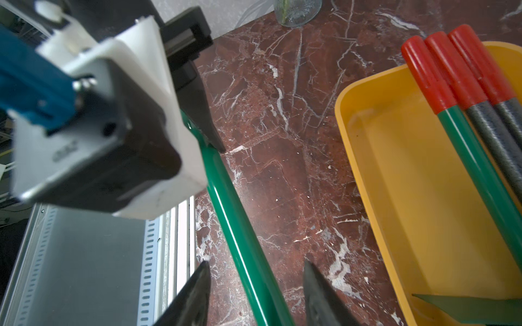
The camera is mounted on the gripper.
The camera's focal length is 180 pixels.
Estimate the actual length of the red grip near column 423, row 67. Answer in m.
I'd put the red grip near column 423, row 67 at 0.107 m.

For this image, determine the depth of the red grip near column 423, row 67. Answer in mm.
Estimated at 258 mm.

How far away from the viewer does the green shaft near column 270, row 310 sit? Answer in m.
That's 0.114 m.

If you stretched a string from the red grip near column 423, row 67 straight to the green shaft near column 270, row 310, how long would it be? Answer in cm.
They're about 34.2 cm apart.

